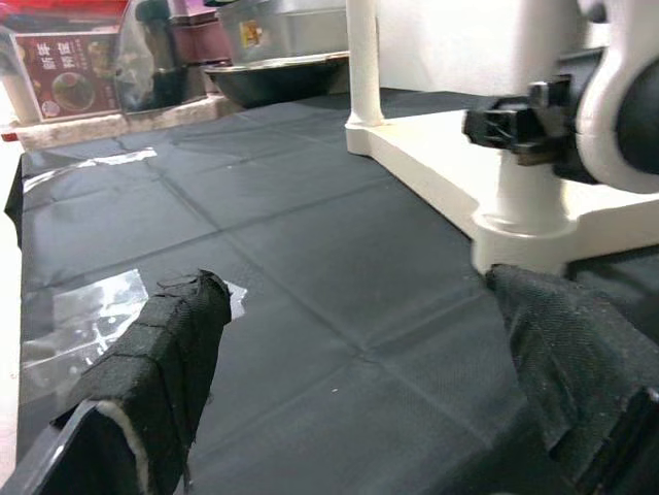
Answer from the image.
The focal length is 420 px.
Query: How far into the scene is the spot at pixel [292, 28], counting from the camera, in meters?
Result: 0.892 m
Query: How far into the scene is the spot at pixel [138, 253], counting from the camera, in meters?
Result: 0.326 m
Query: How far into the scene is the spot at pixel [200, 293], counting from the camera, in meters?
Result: 0.086 m
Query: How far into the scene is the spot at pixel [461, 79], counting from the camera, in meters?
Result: 0.893 m
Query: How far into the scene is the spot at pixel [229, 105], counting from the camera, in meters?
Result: 1.154 m
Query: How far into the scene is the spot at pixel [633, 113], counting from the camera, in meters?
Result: 0.153 m
